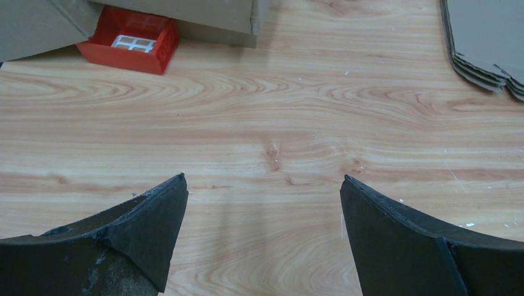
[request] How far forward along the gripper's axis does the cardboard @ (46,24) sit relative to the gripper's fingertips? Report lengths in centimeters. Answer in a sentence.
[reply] The forward distance from the fingertips along the tool axis to the cardboard @ (46,24) is 19.2 cm.
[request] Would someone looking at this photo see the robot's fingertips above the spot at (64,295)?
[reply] Yes.
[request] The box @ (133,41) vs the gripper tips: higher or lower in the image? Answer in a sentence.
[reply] The box @ (133,41) is higher in the image.
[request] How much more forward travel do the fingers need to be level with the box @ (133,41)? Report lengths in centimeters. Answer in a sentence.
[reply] In the gripper's forward direction, the gap from the tips to the box @ (133,41) measures 23.6 cm.
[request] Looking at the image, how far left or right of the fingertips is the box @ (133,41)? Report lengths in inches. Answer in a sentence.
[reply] Measured left/right from the fingertips, the box @ (133,41) sits 6.6 in to the left.
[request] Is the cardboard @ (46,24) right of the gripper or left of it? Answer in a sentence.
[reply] Relative to the end effector, the cardboard @ (46,24) falls on the left.
